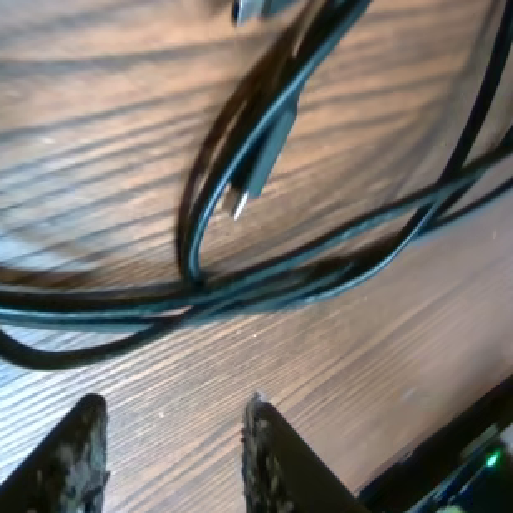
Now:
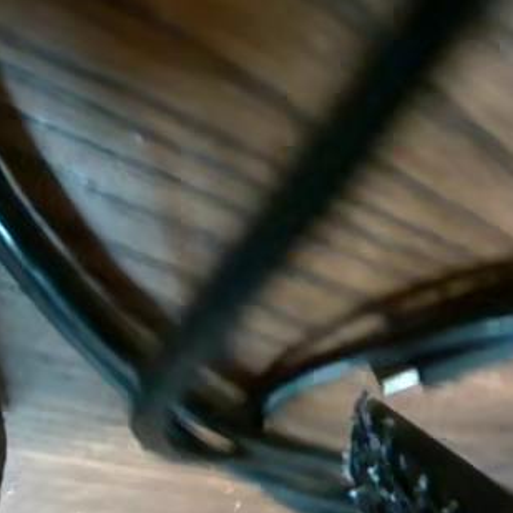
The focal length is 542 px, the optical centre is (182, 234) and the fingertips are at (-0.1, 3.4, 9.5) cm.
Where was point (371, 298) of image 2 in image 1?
[188, 170]
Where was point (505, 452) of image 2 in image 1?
[384, 176]
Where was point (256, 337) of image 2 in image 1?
[149, 241]
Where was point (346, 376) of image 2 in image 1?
[207, 226]
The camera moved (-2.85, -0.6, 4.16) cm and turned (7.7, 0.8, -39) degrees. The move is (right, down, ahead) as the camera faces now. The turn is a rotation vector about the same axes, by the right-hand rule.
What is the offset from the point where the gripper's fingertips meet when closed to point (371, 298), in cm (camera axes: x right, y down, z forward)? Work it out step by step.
Match in image 1: (188, 170)
Lens distortion: small
Without the rotation = (188, 170) rotated by (-7.7, -0.8, 39) degrees = (196, 253)
Shift in x = 196 - 371 = -175 px
Pixels from centre = 196 - 182 = 14 px
Depth = (focal length · move right - pixels from centre · move ahead) / shift = (542 · (-2.85) - 14 · 4.16) / (-175) = (-1544.7 - 58.24) / (-175) = -1602.94 / (-175) = 9.2 cm
Right of the camera = (x - centre x) · depth / focal length = (371 - 182) · 9.2 / 542 = 3.2 cm
Down from the camera = (y - centre y) · depth / focal length = (298 - 234) · 9.2 / 542 = 1.1 cm
From the fingertips = (right, down, depth) - fingertips = (3.2, 1.1, 9.2) - (-0.1, 3.4, 9.5) = (3.3, -2.3, -0.3) cm
If I closed now, would that point be between the fingertips? no
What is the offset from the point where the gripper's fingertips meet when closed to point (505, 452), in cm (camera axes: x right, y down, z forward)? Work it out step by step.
Match in image 1: (384, 176)
Lens distortion: small
Without the rotation = (384, 176) rotated by (-7.7, -0.8, 39) degrees = (346, 382)
Shift in x = 346 - 505 = -159 px
Pixels from centre = 346 - 182 = 164 px
Depth = (focal length · move right - pixels from centre · move ahead) / shift = (542 · (-2.85) - 164 · 4.16) / (-159) = (-1544.7 - 682.24) / (-159) = -2226.94 / (-159) = 14.0 cm
Right of the camera ≈ 8.5 cm
Down from the camera ≈ 5.7 cm
From the fingertips = (right, down, depth) - fingertips = (8.5, 5.7, 14.0) - (-0.1, 3.4, 9.5) = (8.6, 2.3, 4.5) cm
If I closed now, would that point be between the fingertips? no
